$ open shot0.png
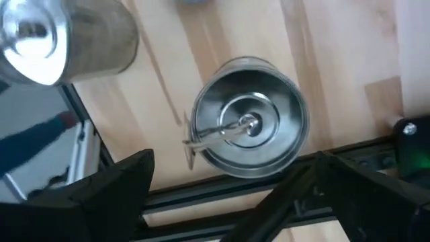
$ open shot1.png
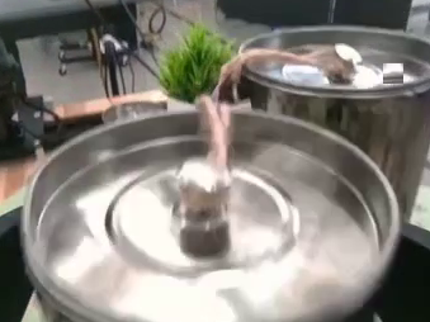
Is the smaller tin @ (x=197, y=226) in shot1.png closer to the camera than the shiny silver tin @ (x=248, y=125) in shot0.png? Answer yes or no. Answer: yes
